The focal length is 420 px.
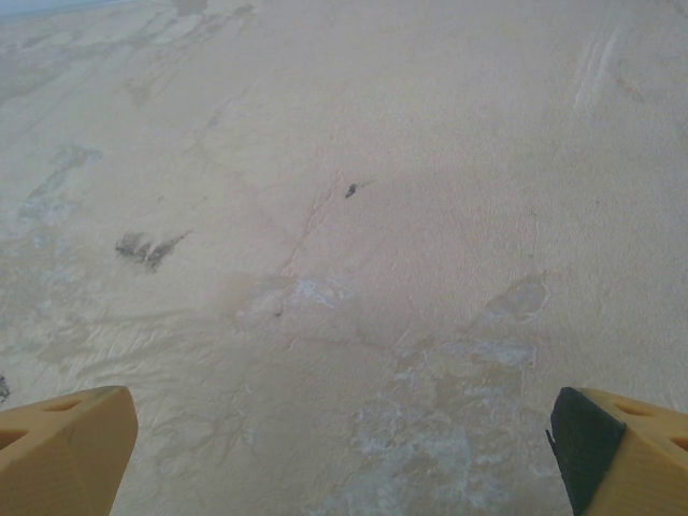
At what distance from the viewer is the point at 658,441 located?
0.223 feet

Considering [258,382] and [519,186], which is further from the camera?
[519,186]

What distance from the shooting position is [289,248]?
0.607ft

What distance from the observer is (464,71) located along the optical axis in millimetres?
243

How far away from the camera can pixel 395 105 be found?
232 mm

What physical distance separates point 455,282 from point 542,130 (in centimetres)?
10.0

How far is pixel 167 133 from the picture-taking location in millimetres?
242

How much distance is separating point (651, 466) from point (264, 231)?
158 mm

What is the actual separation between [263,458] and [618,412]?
0.341 feet

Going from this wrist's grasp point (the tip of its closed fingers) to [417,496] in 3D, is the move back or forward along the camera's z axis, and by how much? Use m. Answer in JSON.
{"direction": "forward", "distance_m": 0.033}

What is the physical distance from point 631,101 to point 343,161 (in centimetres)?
14.9

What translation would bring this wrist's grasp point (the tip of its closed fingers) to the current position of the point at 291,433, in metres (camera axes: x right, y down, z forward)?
(-0.017, 0.026, 0.047)

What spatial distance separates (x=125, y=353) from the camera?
166 millimetres

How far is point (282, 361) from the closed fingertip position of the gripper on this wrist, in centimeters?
6.6

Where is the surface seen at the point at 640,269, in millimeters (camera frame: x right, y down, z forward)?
(114, 5, 160)

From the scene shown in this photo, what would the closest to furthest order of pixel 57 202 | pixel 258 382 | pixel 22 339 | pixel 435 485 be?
pixel 435 485 → pixel 258 382 → pixel 22 339 → pixel 57 202

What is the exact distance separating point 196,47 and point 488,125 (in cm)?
21.0

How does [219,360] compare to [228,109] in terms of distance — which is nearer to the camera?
[219,360]

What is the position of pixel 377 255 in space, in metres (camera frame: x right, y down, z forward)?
(0.015, 0.000, 0.178)

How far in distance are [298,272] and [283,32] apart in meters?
0.20

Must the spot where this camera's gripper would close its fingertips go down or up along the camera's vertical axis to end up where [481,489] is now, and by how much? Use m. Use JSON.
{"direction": "down", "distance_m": 0.036}

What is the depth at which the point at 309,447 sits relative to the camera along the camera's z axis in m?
0.14

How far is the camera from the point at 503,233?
17.6cm

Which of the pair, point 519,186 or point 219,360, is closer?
point 219,360

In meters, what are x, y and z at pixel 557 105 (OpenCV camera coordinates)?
(0.111, -0.077, 0.217)

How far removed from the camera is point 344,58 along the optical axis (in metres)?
0.27

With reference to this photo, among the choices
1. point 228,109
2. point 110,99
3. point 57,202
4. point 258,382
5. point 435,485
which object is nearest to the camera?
point 435,485
